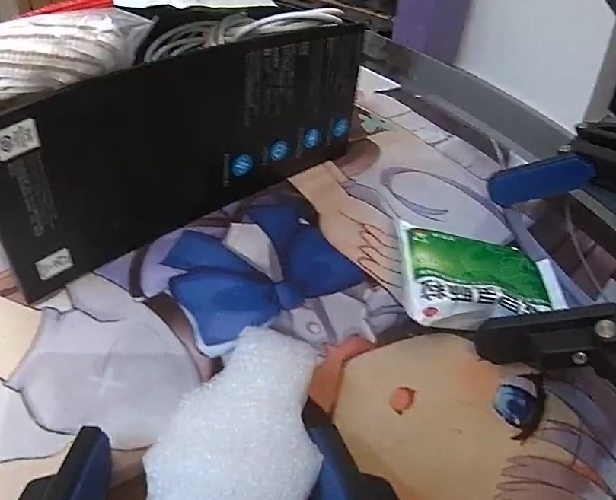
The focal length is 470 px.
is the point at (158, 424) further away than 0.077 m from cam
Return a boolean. True
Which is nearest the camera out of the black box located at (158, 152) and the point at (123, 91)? point at (123, 91)
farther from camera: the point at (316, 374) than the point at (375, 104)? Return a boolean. False
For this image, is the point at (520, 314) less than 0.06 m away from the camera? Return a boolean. False
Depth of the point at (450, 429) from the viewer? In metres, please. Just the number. 0.138
